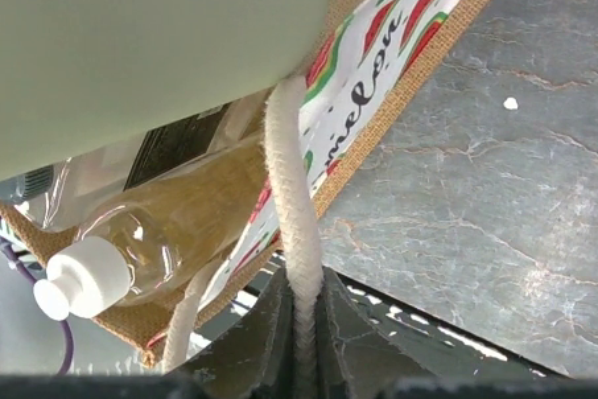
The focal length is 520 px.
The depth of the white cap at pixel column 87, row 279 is 20.7 centimetres.
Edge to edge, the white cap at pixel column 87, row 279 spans 3.7 centimetres.
